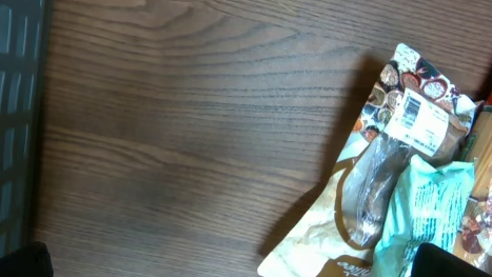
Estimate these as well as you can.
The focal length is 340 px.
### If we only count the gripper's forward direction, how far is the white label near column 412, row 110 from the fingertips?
About 18.1 centimeters

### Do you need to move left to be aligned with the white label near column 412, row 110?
No

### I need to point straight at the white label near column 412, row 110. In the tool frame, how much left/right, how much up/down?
Right 14.6 centimeters; down 2.3 centimeters

